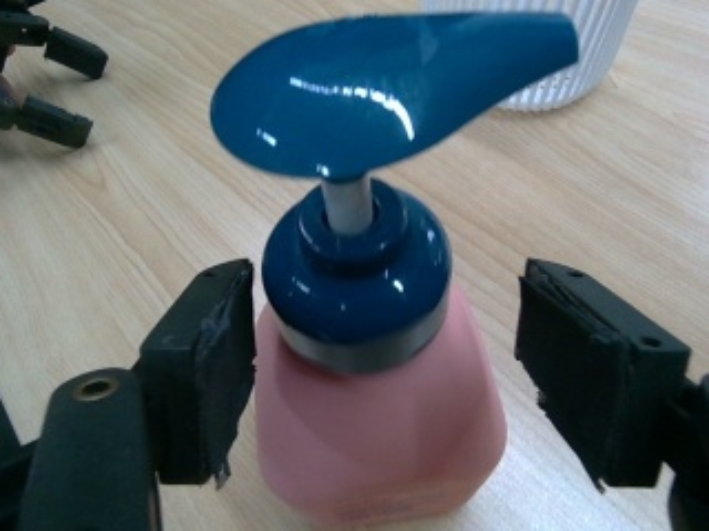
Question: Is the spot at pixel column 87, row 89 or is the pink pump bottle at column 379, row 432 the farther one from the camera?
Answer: The spot at pixel column 87, row 89.

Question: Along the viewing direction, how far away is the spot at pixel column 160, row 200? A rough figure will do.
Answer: 29 cm.

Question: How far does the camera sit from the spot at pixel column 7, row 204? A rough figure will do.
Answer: 30 cm.

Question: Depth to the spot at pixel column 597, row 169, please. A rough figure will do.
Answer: 27 cm.

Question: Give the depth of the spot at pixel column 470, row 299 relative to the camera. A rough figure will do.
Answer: 23 cm.

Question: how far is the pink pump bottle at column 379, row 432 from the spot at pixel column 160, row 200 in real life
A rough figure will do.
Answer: 23 cm.

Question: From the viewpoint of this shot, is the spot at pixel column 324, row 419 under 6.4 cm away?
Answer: No.

